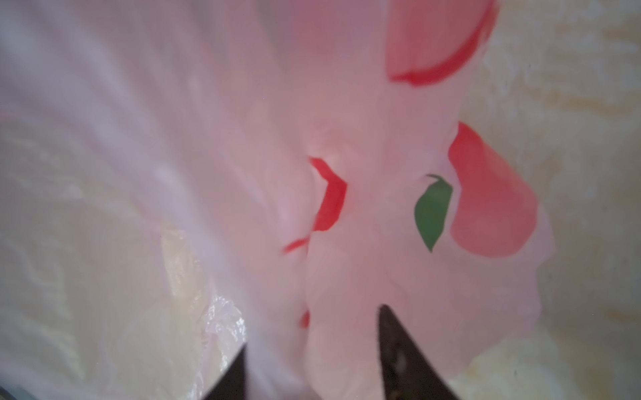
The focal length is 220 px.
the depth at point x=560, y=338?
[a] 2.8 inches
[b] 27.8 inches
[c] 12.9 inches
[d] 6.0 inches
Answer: d
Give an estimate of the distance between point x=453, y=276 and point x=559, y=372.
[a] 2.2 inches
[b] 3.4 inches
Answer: b
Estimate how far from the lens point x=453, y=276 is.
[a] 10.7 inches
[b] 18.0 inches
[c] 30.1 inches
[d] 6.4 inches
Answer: d
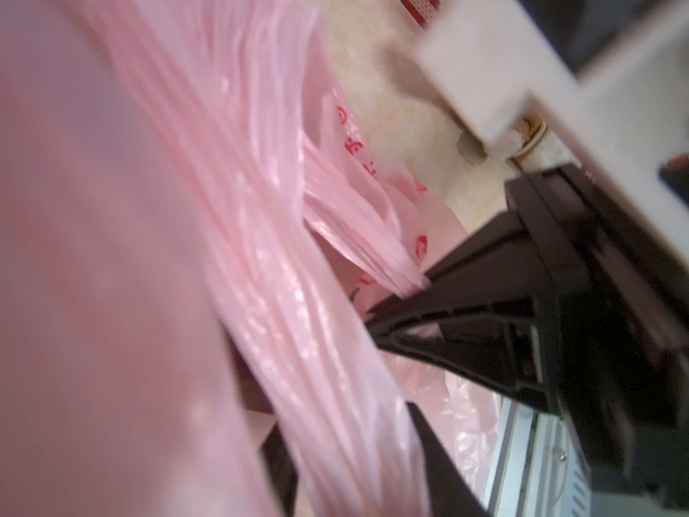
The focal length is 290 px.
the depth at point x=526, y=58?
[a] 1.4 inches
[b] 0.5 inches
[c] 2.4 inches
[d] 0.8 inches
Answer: c
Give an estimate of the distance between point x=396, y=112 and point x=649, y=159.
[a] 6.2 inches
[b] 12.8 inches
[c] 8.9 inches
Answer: b
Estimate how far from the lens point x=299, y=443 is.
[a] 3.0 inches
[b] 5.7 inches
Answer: a
